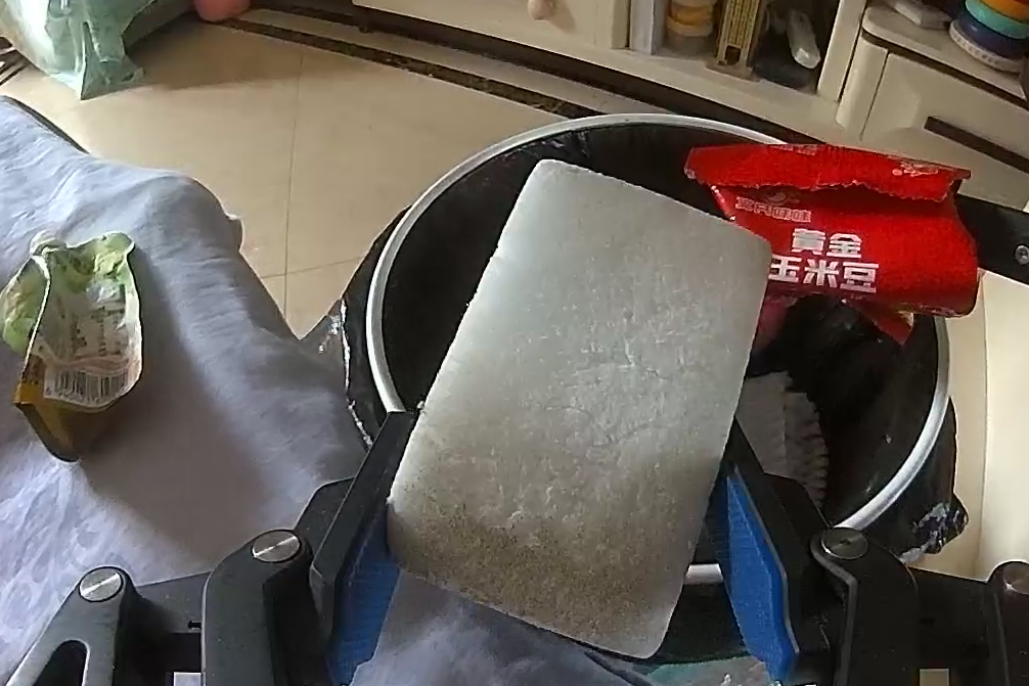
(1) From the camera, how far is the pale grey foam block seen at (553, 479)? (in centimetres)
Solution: 9.6 cm or so.
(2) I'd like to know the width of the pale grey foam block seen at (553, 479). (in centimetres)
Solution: Probably around 4.9 cm.
